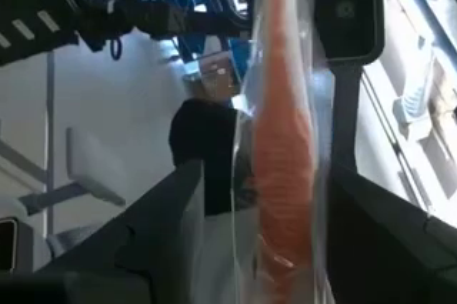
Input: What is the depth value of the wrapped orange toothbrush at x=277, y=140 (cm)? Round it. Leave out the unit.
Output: 9
